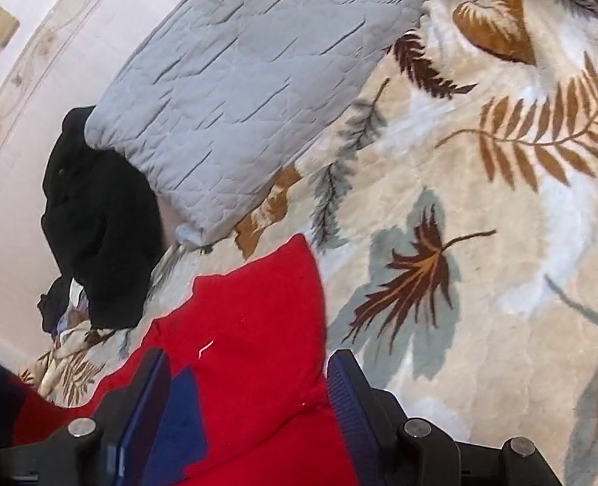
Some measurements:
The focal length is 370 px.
Estimate depth: the point at 498,161. Give it in inches. Format: JSON
=> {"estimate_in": 10.2}
How far is the point at 24,214 from me, looking through this camera? Give it in inches. Format: JSON
=> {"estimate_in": 33.9}
Find the real distance, not the image one, between the grey pillow at 255,71 and the point at 24,214. Give it in inches. Format: JSON
=> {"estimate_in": 33.3}
Which is nearer to the camera, would you say: the point at 389,84 or the grey pillow at 255,71? Format: JSON
=> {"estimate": "point at 389,84"}
How far away does the point at 231,157 sit from the point where this was shot? Give it in inches. Format: JSON
=> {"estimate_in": 18.1}
Range to the point at 24,451? Give it in inches. Format: JSON
=> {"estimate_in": 2.3}
Which is closer to where the photo was taken from, the point at 143,291 or the point at 321,231? Format: JSON
=> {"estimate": "point at 321,231"}
